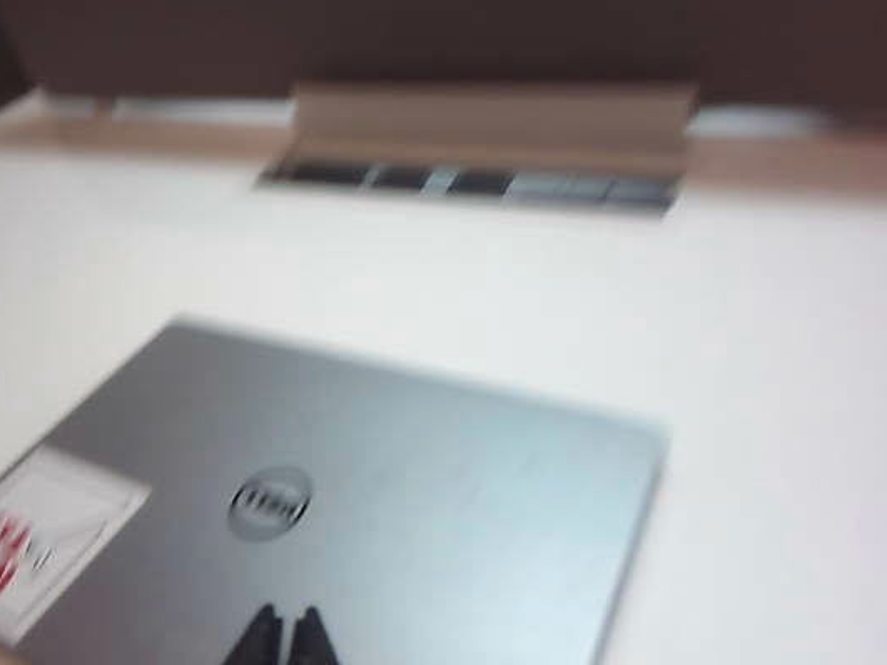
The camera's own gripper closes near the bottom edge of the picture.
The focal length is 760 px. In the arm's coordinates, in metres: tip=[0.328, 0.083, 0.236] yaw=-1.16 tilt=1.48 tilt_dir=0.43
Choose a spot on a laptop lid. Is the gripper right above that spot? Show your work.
Laptop lid: pixel (453, 512)
Going straight down, the gripper lands: below the picture
Error right in the picture: about 0.016 m
Error up in the picture: about 0.179 m
Picture right, in the arm's axes = (cos(yaw), sin(yaw)) = (cos(-1.16), sin(-1.16)) = (0.399, -0.917)
Picture up, in the arm's axes = (-sin(yaw), cos(yaw)) = (0.917, 0.399)
Move = error right * picture right + error up * picture up = 0.016 * (0.399, -0.917) + 0.179 * (0.917, 0.399) = (0.171, 0.057) m
Target = tip + move = (0.328, 0.083) + (0.171, 0.057) = (0.499, 0.140) m
Length of the move = sqrt(0.171^2 + 0.057^2) = 0.180 m
Lined up (within 0.02 m)? 0.180 >= 0.02, so no
